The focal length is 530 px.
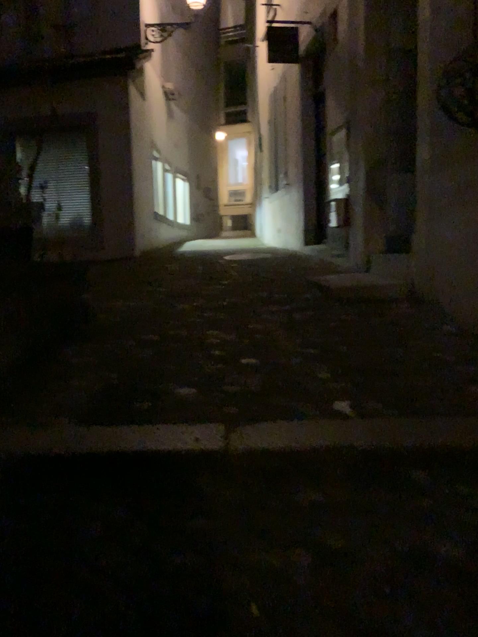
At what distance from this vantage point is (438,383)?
106 inches

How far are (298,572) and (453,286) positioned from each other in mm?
2644

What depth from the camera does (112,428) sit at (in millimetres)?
2201

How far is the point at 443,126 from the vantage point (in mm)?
3691

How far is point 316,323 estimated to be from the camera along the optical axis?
3695mm

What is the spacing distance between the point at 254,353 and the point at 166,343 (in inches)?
22.0

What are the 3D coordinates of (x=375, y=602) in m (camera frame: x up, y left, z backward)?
(-0.78, -0.37, -1.43)

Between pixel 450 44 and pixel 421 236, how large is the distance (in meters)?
1.34

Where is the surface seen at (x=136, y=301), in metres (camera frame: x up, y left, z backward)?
(0.08, 0.81, -4.26)

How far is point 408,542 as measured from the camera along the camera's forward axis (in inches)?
64.5

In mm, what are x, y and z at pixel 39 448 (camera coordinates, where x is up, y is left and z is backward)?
(-529, 768, -2051)

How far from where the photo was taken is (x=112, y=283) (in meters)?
4.85

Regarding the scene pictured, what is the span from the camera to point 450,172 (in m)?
3.62

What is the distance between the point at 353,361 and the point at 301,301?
137cm

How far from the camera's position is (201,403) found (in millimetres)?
2455

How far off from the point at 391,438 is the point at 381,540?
0.56 m

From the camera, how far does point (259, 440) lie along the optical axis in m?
2.11
